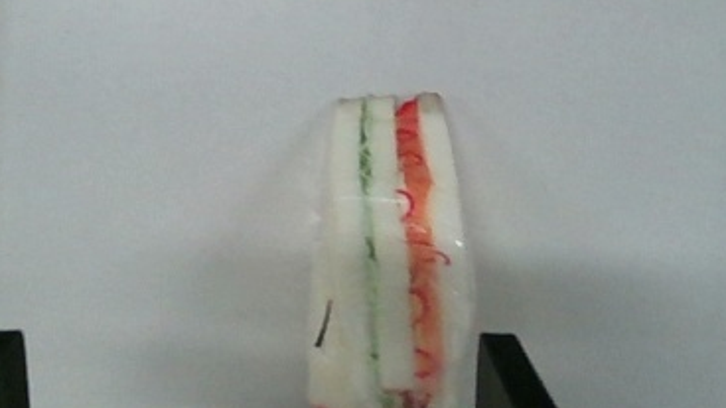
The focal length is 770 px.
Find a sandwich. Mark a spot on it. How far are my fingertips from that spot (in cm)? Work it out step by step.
Where the fingertips would meet: pixel (258, 343), depth ≈ 16.3 cm
Sandwich: pixel (389, 267), depth ≈ 30.4 cm
Forward = object depth - fingertip depth = 30.4 - 16.3 = 14.1 cm
Right of the fingertips ≈ 4.2 cm
Down from the fingertips ≈ 1.4 cm
Distance = √(forward² + right² + down²) = √(14.1² + 4.2² + 1.4²) = 14.8 cm
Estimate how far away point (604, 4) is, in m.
0.35
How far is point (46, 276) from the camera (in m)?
0.35
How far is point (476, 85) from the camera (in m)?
0.35
